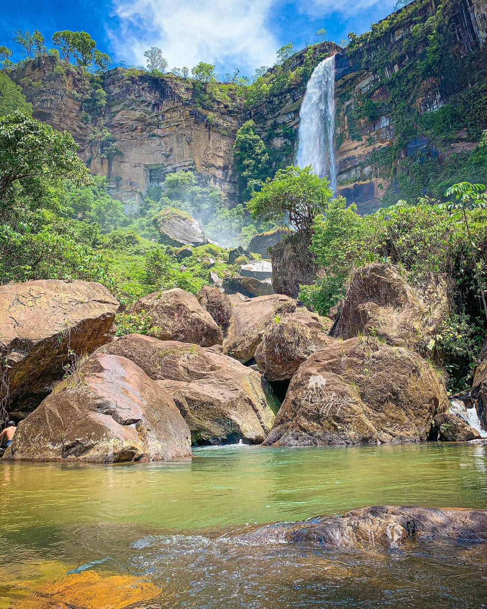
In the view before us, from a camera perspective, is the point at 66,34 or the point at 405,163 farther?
the point at 66,34

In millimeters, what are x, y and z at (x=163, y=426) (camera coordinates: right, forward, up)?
(-1331, 7113, -2036)

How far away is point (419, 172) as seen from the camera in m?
35.8

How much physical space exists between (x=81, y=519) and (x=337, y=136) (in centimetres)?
4729

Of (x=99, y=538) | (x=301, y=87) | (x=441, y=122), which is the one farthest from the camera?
(x=301, y=87)

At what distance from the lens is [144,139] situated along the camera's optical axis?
56.2m

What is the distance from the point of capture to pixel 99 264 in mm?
12438

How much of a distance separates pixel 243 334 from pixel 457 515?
12.3 meters

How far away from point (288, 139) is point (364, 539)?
181 feet

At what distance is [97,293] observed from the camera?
351 inches

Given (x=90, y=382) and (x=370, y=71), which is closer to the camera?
(x=90, y=382)

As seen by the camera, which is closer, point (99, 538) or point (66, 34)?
point (99, 538)

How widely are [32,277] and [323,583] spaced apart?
11.7 meters

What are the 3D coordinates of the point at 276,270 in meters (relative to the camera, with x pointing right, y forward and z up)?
(1.97, 25.84, 2.06)

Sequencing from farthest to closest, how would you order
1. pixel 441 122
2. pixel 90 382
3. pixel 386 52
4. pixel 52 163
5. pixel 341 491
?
pixel 386 52
pixel 441 122
pixel 52 163
pixel 90 382
pixel 341 491

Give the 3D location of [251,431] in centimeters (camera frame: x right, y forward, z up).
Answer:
(16, 888, -264)

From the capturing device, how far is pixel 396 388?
7.89 m

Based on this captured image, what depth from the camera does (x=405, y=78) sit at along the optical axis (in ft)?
128

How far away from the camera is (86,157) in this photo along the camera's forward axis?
183ft

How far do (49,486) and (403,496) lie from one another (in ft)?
10.7

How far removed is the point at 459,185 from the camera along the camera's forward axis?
334 inches

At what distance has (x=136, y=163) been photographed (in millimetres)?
55906

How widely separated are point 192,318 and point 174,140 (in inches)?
1924
